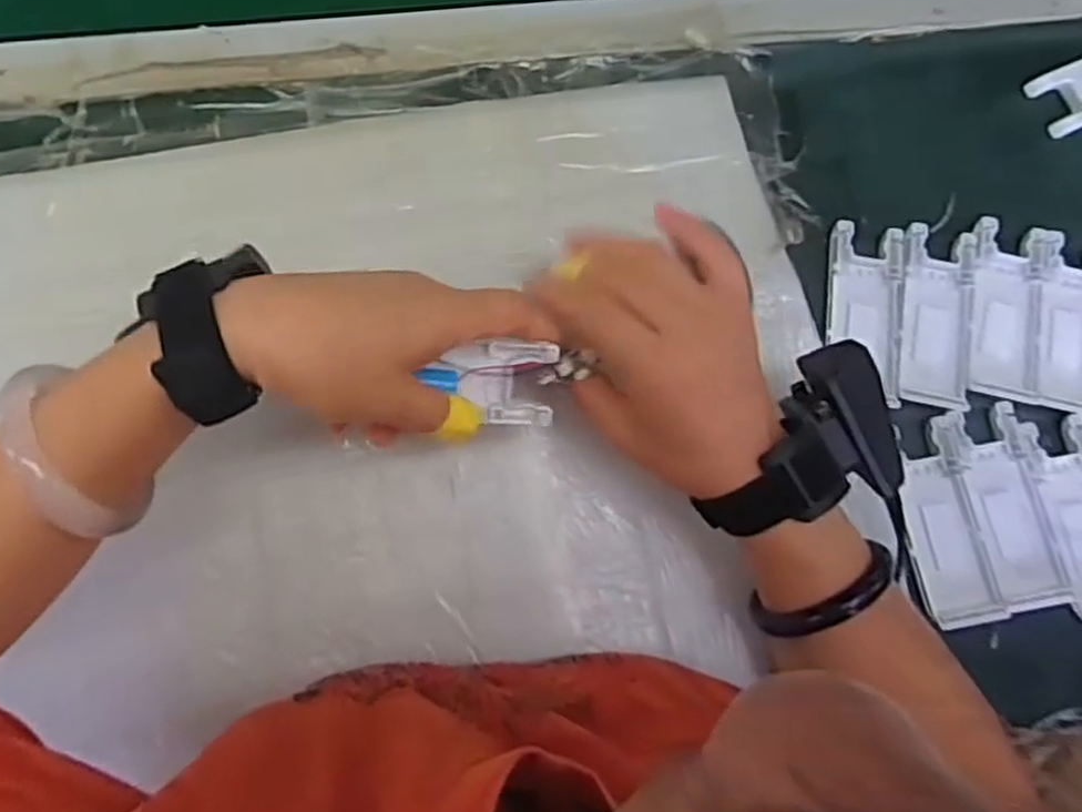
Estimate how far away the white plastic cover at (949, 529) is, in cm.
43.3
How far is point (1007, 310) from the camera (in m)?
0.46
